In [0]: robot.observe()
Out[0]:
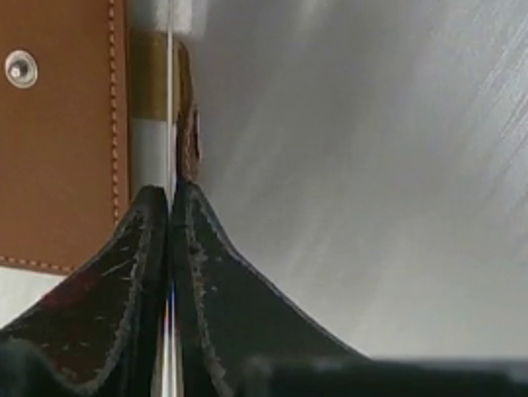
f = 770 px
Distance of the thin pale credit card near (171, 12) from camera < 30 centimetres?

yep

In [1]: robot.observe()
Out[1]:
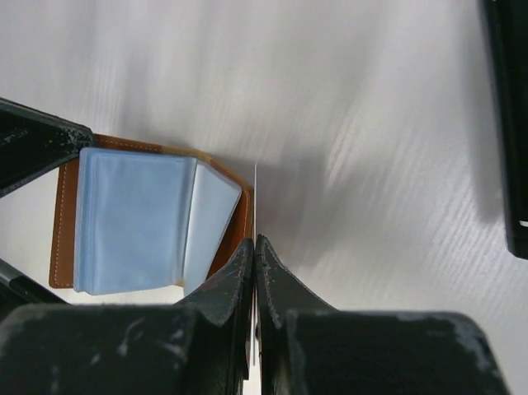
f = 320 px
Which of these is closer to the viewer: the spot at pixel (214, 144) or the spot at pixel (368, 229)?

the spot at pixel (368, 229)

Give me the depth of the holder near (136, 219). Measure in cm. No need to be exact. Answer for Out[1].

20 centimetres

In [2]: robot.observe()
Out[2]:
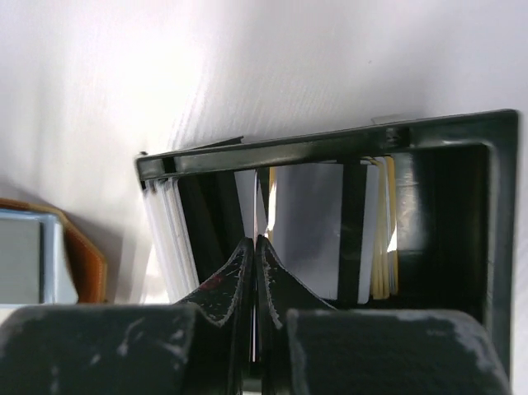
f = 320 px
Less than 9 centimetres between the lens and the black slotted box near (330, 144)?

nope

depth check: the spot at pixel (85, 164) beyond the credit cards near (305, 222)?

yep

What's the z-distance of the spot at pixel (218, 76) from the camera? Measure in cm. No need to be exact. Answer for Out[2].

20 centimetres

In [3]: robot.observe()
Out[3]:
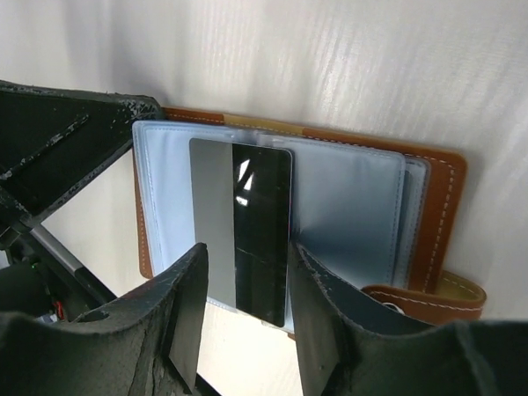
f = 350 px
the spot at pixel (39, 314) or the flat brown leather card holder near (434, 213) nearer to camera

the flat brown leather card holder near (434, 213)

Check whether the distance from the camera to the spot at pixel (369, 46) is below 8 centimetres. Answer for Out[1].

nope

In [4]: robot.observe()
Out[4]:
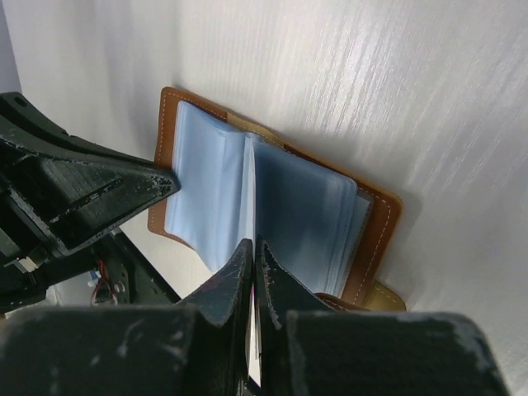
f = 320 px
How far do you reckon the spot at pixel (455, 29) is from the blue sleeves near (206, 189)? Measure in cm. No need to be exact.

14 centimetres

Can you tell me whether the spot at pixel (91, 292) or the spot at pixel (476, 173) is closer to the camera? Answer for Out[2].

the spot at pixel (476, 173)

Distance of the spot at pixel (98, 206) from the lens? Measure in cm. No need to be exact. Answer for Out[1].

19 centimetres

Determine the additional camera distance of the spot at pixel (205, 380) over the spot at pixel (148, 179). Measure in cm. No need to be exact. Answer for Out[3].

6 centimetres

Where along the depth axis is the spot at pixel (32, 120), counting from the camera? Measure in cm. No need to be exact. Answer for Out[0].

17 centimetres

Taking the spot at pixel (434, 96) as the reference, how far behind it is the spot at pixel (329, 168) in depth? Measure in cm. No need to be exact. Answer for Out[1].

3 centimetres

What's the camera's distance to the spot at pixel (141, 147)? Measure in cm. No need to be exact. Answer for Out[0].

19 centimetres

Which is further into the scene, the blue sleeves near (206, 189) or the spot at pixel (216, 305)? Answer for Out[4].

the blue sleeves near (206, 189)

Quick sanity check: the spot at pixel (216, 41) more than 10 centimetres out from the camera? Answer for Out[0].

yep

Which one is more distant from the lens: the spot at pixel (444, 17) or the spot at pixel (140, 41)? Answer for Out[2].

the spot at pixel (140, 41)

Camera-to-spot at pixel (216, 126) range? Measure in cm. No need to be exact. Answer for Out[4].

17 centimetres

